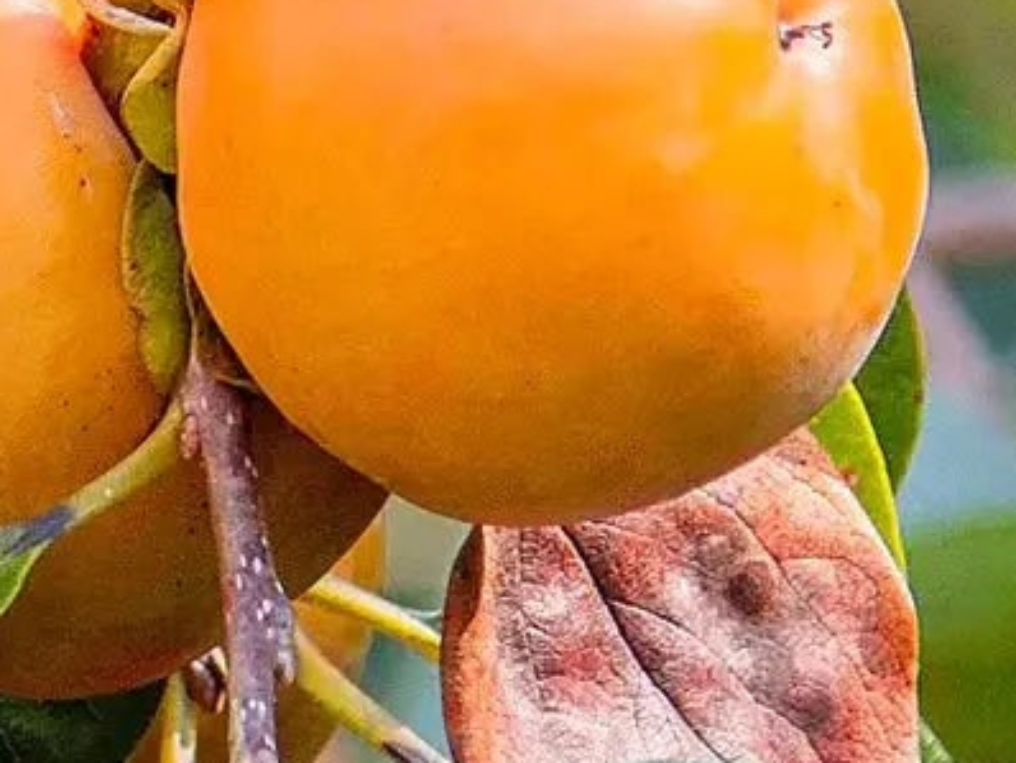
How far off is the leaf with brown spot at x=693, y=641 from whoever took this picture? Use cm.
52.1 cm
